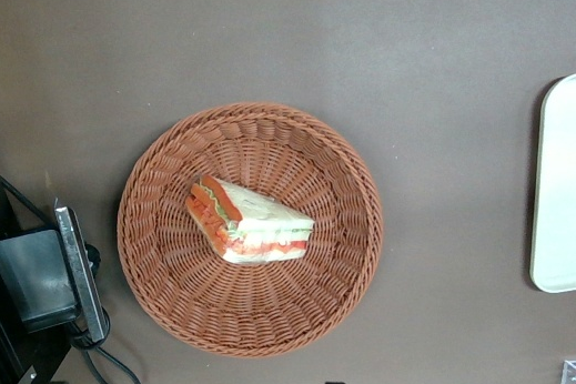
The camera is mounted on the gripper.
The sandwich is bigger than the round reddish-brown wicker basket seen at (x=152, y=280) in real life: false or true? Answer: false
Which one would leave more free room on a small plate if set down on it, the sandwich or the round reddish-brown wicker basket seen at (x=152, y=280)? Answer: the sandwich
